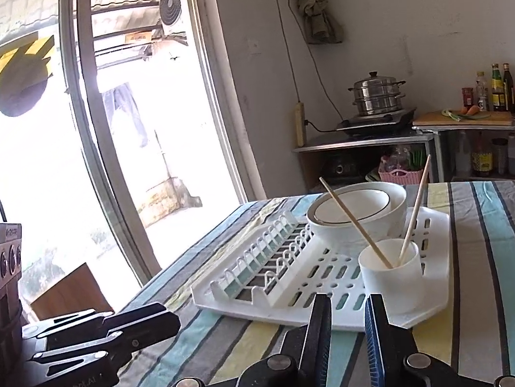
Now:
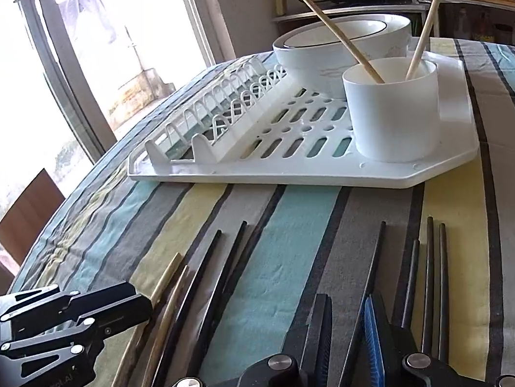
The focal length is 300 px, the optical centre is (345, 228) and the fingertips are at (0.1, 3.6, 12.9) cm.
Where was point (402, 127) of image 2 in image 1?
[397, 290]
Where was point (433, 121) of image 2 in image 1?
[418, 284]
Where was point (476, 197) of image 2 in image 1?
[446, 333]
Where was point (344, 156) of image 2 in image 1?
[360, 310]
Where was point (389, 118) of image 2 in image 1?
[389, 285]
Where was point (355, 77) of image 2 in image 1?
[367, 261]
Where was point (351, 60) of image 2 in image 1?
[363, 240]
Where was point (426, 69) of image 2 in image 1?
[414, 250]
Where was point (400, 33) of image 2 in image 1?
[399, 210]
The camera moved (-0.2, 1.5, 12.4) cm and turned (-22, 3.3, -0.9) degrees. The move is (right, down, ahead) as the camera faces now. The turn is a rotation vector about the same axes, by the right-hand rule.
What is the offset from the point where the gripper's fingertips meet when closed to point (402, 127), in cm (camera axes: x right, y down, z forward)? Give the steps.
Match in image 1: (397, 290)
Lens distortion: too large to triangulate
Depth by eye ≈ 18.5 cm
Right of the camera ≈ 3.7 cm
Down from the camera ≈ -6.6 cm
Offset = (right, down, depth) - fingertips = (3.7, -6.6, 18.5) - (0.1, 3.6, 12.9) = (3.6, -10.2, 5.6) cm
Would the fingertips close on that exact spot? no
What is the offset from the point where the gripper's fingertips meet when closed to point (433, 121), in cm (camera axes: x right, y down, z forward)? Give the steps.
Match in image 1: (418, 284)
Lens distortion: too large to triangulate
Depth by eye ≈ 19.1 cm
Right of the camera ≈ 6.1 cm
Down from the camera ≈ -7.4 cm
Offset = (right, down, depth) - fingertips = (6.1, -7.4, 19.1) - (0.1, 3.6, 12.9) = (6.0, -11.0, 6.2) cm
Would the fingertips close on that exact spot? no
